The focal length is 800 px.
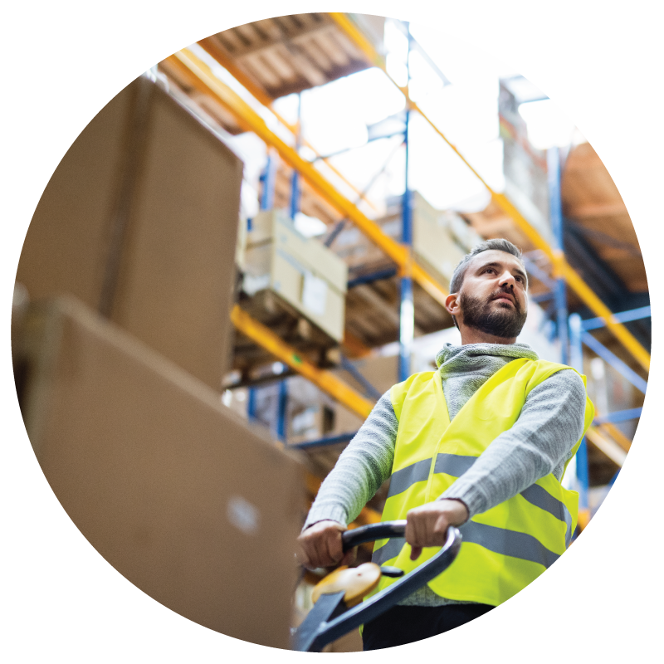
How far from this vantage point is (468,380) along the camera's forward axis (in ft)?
3.86

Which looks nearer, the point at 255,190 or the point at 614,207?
the point at 614,207

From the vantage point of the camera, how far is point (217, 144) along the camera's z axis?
131cm

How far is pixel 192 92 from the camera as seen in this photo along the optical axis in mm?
5023

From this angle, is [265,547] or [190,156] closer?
[265,547]

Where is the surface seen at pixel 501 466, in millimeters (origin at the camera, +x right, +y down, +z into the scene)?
(225, 178, 1057)

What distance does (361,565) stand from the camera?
1.06 m

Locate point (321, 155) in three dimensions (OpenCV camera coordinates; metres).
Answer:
(-0.07, -1.23, 5.54)

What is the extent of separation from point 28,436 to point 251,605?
351 millimetres

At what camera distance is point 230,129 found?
17.1 ft

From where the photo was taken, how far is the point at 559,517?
113 cm

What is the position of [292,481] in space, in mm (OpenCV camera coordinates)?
(-55, 208, 1105)

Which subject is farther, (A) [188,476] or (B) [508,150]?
(B) [508,150]

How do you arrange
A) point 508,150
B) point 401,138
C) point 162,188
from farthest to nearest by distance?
point 401,138
point 508,150
point 162,188

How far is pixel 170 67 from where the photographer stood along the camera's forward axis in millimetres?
1985

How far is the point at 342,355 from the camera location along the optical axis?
17.8ft

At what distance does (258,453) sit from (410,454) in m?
0.22

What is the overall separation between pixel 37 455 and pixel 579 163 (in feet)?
9.20

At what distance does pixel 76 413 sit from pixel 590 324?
22.2ft

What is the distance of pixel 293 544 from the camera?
3.56 feet

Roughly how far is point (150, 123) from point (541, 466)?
758mm

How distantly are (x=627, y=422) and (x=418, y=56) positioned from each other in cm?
325

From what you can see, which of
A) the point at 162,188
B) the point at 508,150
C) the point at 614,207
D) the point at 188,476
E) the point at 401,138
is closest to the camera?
the point at 188,476
